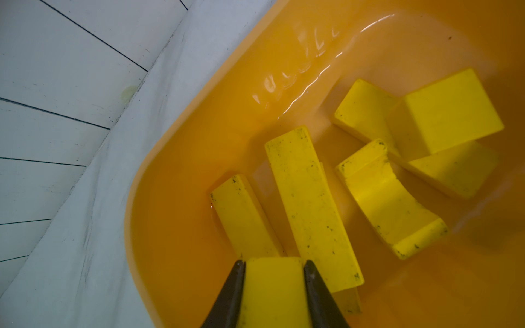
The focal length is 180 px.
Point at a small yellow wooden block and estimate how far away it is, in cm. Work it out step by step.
Location: (243, 217)
Edges: (226, 232), (264, 213)
Span in pixels = sqrt((264 - 226)^2 + (232 - 213)^2) = 42 px
Real span: about 3.1 cm
Distance from the camera = focal length * real span / span in pixels = 180 * 3.1 / 42 = 13.3 cm
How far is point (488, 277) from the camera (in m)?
0.087
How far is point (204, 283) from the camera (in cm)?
11.4
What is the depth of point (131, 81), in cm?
20.0
